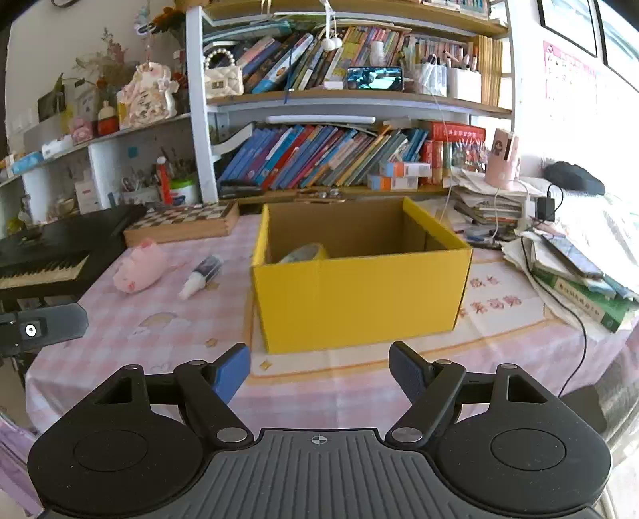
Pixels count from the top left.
What's the range from the camera to the spot at pixel [124, 88]? Use a full sentence.

The range from the camera to the spot at pixel [124, 88] is 555 millimetres.

I'd like to know which is nearer the camera: the spot at pixel [290, 352] or the spot at pixel [329, 230]. Use a full sentence.

Of the spot at pixel [329, 230] and the spot at pixel [290, 352], the one nearer the lens is the spot at pixel [290, 352].

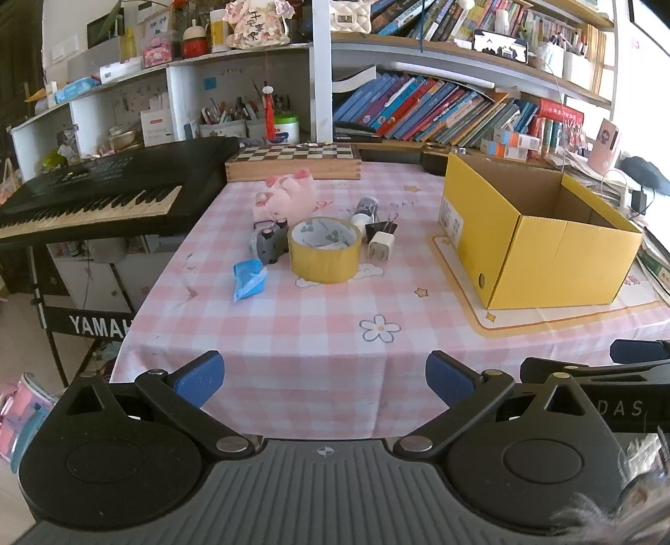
What's the range from the camera to the spot at pixel [283, 21]? Use a full sentence.

The range from the camera to the spot at pixel [283, 21] is 526 millimetres.

I'd like to know which is nearer the camera: the spot at pixel [490, 151] or the spot at pixel [508, 52]. Use a full sentence.

Of the spot at pixel [508, 52] and the spot at pixel [490, 151], the one nearer the lens is the spot at pixel [508, 52].

